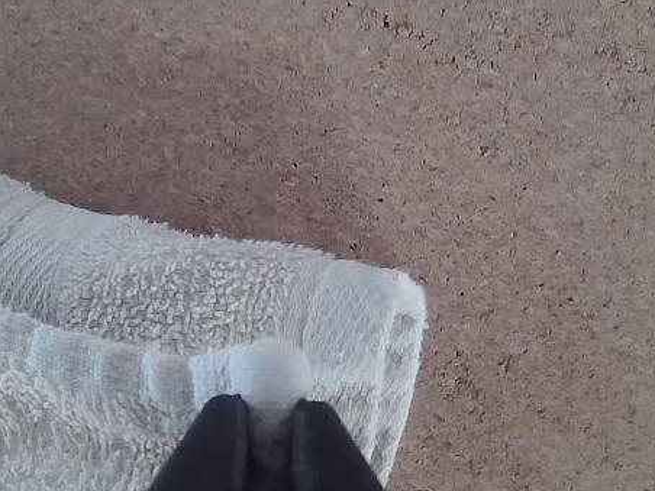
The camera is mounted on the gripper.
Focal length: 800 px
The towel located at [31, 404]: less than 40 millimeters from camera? no
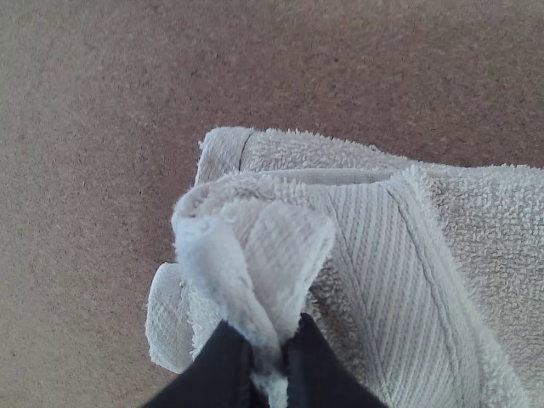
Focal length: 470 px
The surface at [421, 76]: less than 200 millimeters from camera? yes
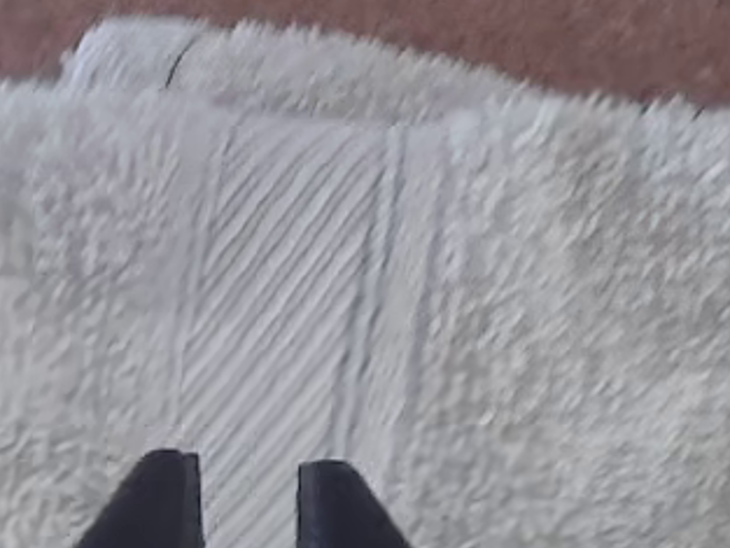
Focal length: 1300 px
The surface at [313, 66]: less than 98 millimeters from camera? no
